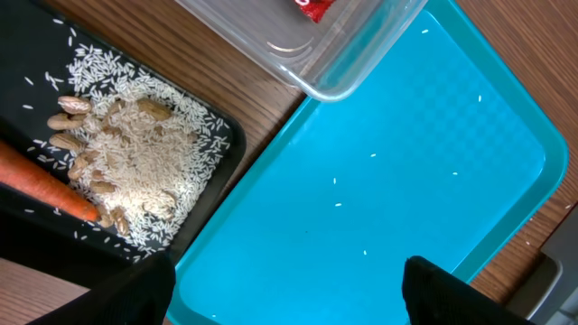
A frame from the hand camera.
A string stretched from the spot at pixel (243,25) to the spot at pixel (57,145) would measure 183 mm.
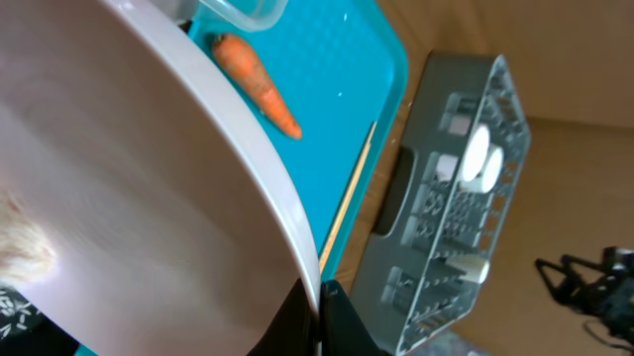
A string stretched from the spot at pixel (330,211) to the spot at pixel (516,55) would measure 635 mm.
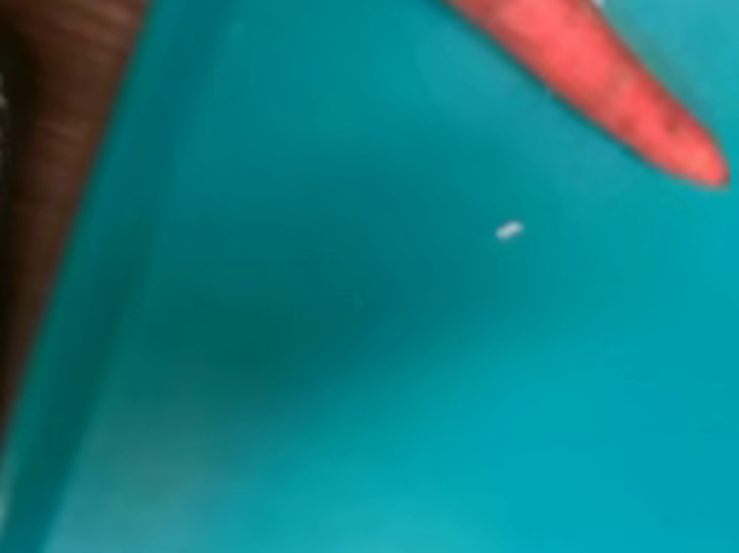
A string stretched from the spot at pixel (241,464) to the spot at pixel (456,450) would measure 62 mm.
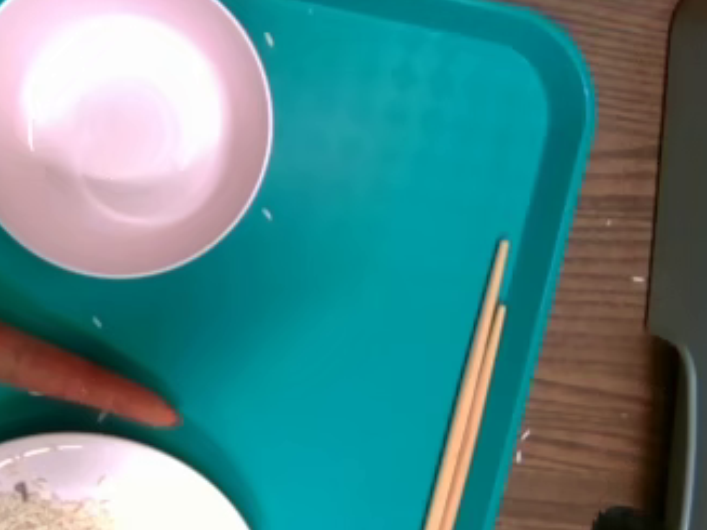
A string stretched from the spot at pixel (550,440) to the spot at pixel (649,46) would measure 202 mm.
